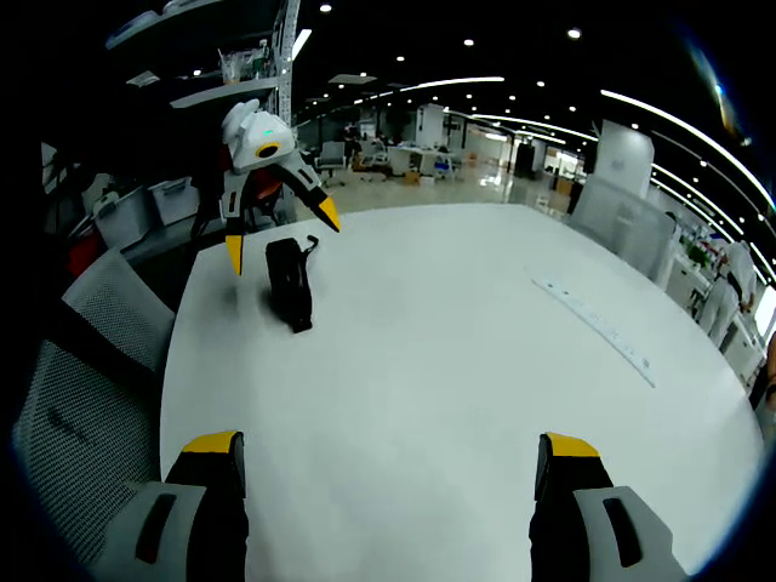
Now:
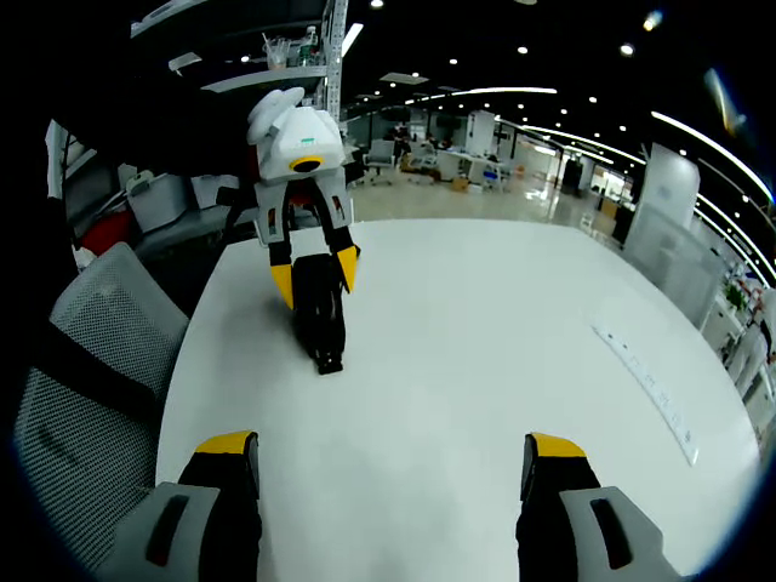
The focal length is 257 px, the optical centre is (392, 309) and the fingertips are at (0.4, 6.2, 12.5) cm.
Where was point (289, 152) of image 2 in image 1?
[257, 142]
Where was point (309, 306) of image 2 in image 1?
[281, 276]
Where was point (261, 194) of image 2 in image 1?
[227, 182]
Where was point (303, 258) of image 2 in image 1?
[273, 243]
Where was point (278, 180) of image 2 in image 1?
[247, 168]
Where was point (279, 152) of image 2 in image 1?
[249, 143]
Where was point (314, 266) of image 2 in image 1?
[282, 246]
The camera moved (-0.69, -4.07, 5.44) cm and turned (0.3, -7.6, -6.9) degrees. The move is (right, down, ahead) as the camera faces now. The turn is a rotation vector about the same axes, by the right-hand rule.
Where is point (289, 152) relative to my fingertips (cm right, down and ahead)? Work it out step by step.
In image 1: (257, 142)
Lens distortion: too large to triangulate
Estimated depth ≈ 16.2 cm
Right of the camera ≈ -8.1 cm
Down from the camera ≈ -12.3 cm
Offset = (right, down, depth) − fingertips = (-8.1, -12.3, 16.2) − (0.4, 6.2, 12.5) = (-8.5, -18.5, 3.7) cm
Between the fingers? no
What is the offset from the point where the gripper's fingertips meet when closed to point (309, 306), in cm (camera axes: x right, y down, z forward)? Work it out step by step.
In image 1: (281, 276)
Lens distortion: too large to triangulate
Estimated depth ≈ 23.0 cm
Right of the camera ≈ -7.7 cm
Down from the camera ≈ -0.3 cm
Offset = (right, down, depth) − fingertips = (-7.7, -0.3, 23.0) − (0.4, 6.2, 12.5) = (-8.1, -6.5, 10.5) cm
Between the fingers? no
